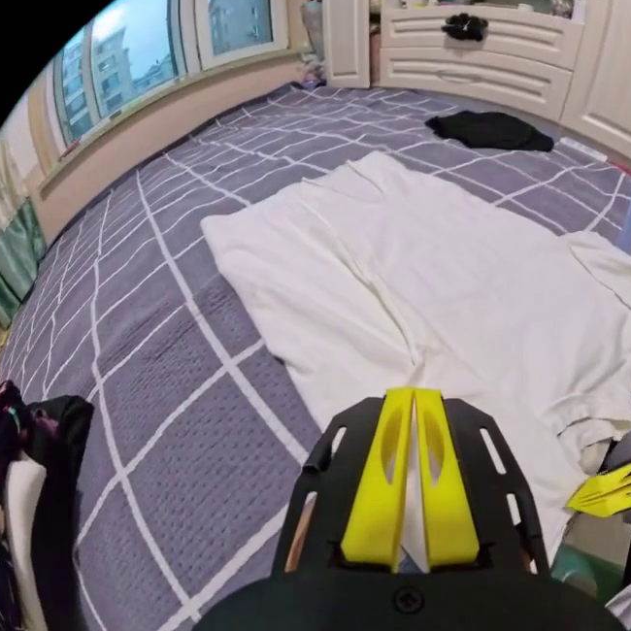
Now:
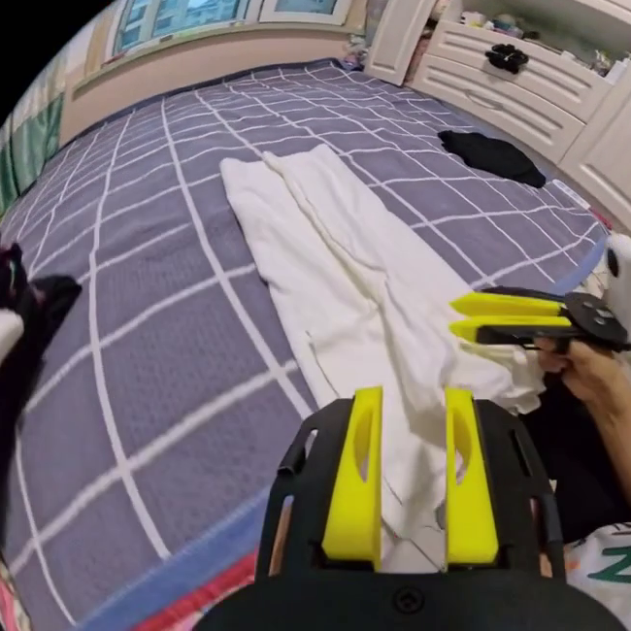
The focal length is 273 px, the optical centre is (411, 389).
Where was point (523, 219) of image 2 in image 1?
[548, 191]
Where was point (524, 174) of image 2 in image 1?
[529, 140]
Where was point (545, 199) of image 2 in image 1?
[561, 162]
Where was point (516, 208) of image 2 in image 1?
[537, 180]
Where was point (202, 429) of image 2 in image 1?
[255, 561]
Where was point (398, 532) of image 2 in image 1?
out of view
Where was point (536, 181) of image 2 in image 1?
[544, 145]
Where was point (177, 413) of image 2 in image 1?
[223, 545]
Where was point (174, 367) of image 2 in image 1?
[205, 492]
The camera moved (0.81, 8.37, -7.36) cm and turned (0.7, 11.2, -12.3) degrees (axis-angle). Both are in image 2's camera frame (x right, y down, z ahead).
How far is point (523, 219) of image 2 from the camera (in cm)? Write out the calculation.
Match in image 1: (548, 191)
Lens distortion: too large to triangulate
Depth ≈ 70.7 cm
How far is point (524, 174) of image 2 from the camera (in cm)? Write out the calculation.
Match in image 1: (529, 140)
Lens distortion: too large to triangulate
Depth ≈ 88.0 cm
